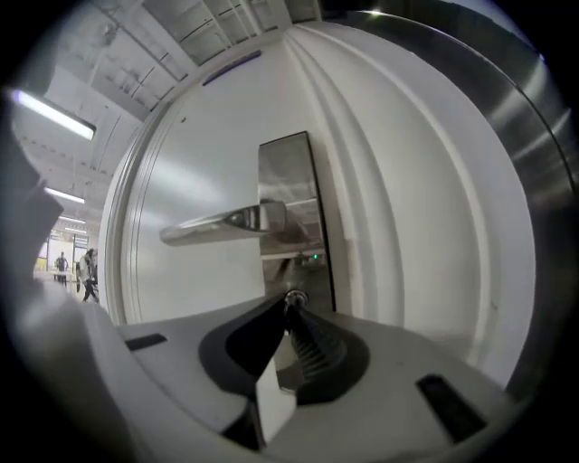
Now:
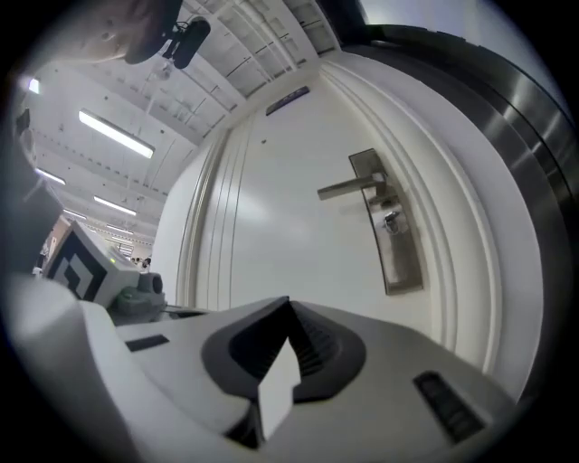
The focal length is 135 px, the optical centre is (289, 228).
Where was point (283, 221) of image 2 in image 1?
[169, 248]
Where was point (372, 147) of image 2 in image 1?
[306, 130]
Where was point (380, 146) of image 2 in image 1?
[319, 126]
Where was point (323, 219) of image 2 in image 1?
[204, 260]
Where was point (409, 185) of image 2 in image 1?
[356, 233]
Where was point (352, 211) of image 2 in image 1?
[242, 257]
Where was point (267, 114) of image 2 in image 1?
[204, 83]
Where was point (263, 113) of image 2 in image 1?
[202, 82]
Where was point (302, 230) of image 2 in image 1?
[183, 270]
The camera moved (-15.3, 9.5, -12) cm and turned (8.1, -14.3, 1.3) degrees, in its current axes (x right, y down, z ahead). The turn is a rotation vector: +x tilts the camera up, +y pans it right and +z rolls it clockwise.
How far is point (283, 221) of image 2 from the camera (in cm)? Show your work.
Match in image 1: (169, 248)
Lens distortion: too large to triangulate
Depth by eye ≈ 36.7 cm
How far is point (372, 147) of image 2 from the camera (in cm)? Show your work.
Match in image 1: (306, 130)
Lens distortion: too large to triangulate
Depth by eye ≈ 28.4 cm
